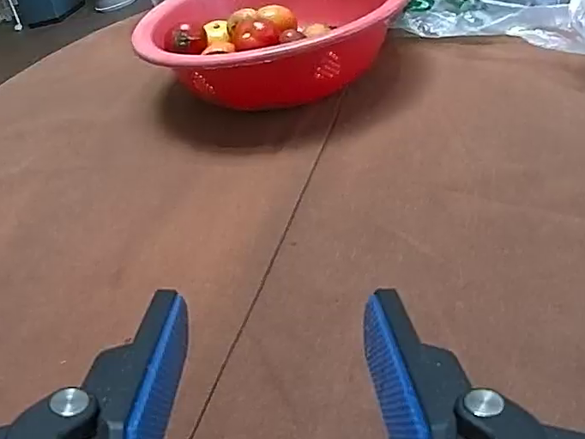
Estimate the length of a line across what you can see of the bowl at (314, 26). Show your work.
True span ≈ 14.8 cm
Edges: (157, 66), (406, 4)
Apparent span = √((406 - 157)² + (66 - 4)²) = 257 px
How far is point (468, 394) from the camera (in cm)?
7.7
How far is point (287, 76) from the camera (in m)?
0.292
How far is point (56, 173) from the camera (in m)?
0.333
